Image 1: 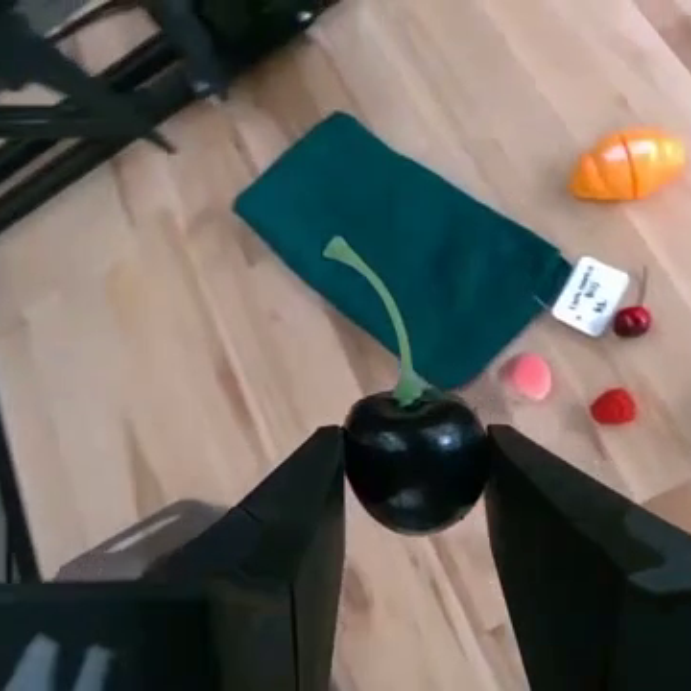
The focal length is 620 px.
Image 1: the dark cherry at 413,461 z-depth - 4 inches
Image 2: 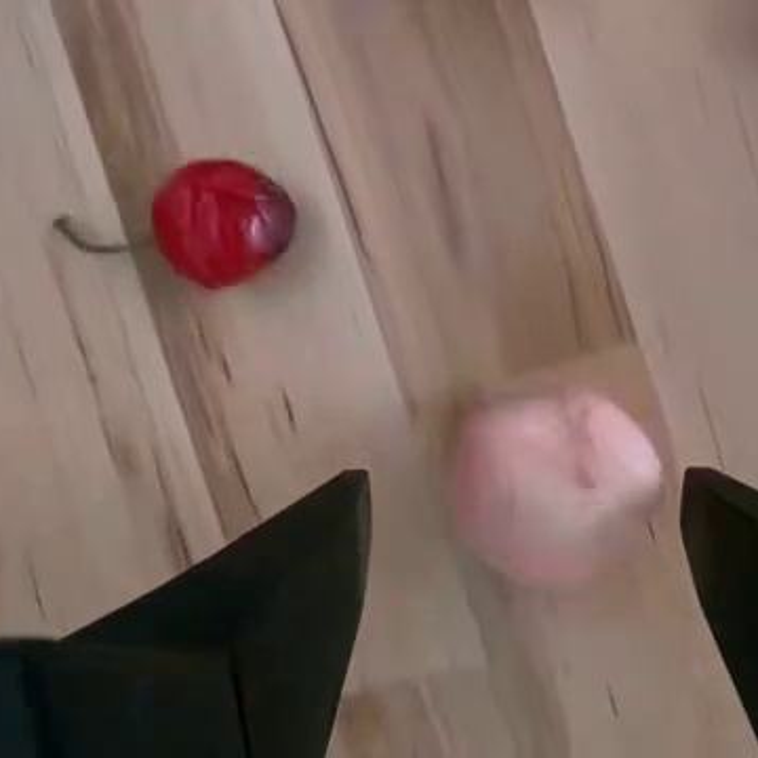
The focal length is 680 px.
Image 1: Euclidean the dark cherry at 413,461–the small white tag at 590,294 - 14 inches
